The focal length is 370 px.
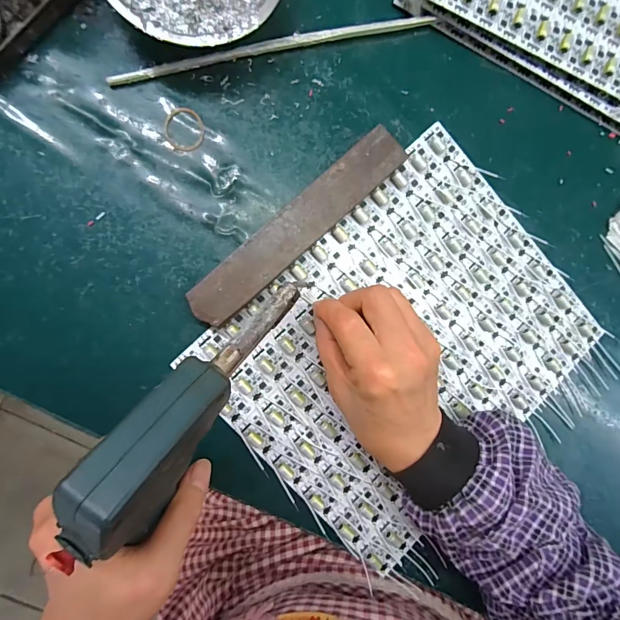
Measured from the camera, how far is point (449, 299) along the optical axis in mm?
309

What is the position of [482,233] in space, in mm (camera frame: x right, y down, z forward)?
(146, -65, 314)

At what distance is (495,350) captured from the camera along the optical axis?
31.6 centimetres

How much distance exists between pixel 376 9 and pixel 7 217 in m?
0.32

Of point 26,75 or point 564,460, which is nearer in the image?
point 26,75

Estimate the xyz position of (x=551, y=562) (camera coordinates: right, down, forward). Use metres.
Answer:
(0.165, 0.173, 0.252)

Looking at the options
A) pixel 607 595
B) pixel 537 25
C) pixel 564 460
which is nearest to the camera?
pixel 607 595

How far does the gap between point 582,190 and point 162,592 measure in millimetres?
433

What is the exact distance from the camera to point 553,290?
32.7 cm

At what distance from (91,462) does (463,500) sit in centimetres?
21.8

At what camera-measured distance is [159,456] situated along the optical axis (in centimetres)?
15.7

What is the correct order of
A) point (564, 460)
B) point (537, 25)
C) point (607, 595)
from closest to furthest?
point (607, 595), point (537, 25), point (564, 460)

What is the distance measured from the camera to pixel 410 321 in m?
0.24

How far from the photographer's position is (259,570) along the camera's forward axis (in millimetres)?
349

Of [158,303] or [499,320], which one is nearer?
[158,303]

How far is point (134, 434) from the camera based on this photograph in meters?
0.16

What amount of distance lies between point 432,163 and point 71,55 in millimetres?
281

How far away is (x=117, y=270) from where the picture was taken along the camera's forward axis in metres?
0.27

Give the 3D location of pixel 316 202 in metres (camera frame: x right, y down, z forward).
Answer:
(0.005, -0.081, 0.278)

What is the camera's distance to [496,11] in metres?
0.29

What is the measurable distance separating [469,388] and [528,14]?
0.31 meters

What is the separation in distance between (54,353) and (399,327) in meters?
0.24
